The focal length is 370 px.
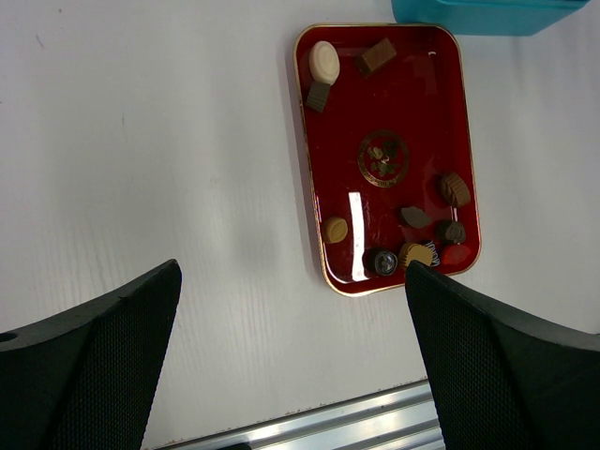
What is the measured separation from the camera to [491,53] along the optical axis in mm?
384

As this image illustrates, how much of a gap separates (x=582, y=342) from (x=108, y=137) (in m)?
0.32

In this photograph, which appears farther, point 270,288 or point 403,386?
point 403,386

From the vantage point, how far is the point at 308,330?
0.34 m

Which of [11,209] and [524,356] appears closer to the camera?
[524,356]

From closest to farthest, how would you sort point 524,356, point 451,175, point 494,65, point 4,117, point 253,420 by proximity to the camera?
point 524,356 → point 4,117 → point 253,420 → point 451,175 → point 494,65

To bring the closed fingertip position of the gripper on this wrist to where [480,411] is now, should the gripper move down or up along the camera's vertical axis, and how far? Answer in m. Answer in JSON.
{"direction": "down", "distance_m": 0.028}

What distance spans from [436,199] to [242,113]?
204 millimetres

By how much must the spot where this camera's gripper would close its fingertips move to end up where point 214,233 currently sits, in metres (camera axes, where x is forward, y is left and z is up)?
(0.162, 0.070, 0.012)

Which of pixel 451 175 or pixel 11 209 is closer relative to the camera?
pixel 11 209

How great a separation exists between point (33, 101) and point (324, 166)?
0.773 ft

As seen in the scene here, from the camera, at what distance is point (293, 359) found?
0.33m

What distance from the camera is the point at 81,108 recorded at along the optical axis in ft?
0.93

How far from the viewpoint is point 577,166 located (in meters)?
0.42

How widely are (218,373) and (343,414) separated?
0.13 meters

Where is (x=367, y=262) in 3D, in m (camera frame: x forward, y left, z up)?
(0.345, -0.063, -0.033)

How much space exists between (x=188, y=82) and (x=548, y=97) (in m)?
0.38

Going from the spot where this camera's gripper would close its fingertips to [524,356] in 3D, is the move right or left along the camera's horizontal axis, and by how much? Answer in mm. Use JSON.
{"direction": "right", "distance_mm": 48}

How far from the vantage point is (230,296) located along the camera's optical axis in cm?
31.6

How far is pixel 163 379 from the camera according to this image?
0.30 metres

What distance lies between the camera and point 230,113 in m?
0.31

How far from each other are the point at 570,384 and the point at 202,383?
0.30 meters

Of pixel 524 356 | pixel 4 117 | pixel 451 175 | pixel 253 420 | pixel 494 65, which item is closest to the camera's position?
pixel 524 356

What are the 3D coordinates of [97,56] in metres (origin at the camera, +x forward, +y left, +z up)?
(0.286, 0.160, 0.134)

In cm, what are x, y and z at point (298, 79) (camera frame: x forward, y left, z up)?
(31.3, 0.2, 12.6)

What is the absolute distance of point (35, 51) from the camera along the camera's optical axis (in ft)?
0.90

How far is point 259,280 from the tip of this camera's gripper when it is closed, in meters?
0.18
